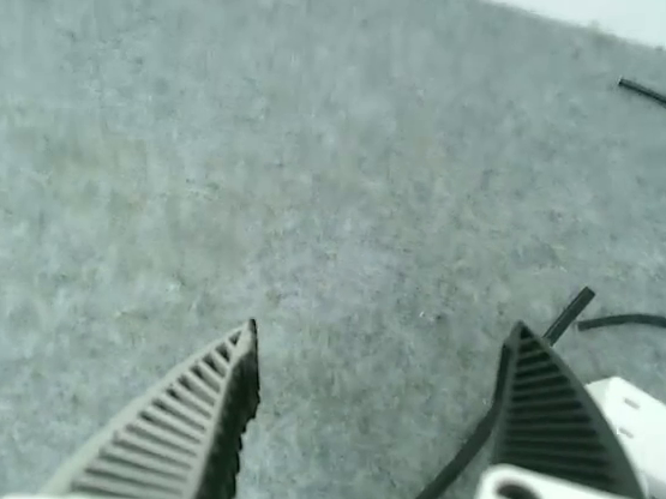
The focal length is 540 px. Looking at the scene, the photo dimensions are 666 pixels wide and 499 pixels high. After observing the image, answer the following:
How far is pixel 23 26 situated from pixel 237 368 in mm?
241

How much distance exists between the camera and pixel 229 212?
0.236m

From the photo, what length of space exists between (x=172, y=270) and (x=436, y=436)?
0.404 ft

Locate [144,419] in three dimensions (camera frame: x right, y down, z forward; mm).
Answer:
(-32, 29, 92)

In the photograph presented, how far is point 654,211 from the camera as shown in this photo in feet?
0.936

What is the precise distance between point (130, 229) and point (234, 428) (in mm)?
145

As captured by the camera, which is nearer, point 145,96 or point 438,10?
point 145,96

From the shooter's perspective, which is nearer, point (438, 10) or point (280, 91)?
point (280, 91)

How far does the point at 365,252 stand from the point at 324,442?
8.2 cm

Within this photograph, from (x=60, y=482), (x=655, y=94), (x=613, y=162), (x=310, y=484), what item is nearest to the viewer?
(x=60, y=482)

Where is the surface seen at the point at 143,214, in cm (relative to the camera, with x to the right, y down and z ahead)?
(-8.0, -1.5, 22.8)

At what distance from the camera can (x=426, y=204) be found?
0.259m

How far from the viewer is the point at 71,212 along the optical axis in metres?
0.222

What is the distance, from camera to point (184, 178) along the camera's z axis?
0.239m

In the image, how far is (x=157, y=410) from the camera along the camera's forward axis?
0.306 feet

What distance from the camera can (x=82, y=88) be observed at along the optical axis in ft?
0.819

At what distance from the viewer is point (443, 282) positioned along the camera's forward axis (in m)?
0.242

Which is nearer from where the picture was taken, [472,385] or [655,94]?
[472,385]

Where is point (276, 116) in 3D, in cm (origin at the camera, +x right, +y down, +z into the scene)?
(-2.8, -6.5, 26.4)

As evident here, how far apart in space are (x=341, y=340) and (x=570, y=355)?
0.331ft

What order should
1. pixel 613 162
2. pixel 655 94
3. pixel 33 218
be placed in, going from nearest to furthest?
pixel 33 218
pixel 613 162
pixel 655 94

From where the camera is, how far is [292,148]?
258 millimetres

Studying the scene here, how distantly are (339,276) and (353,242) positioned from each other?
0.018m
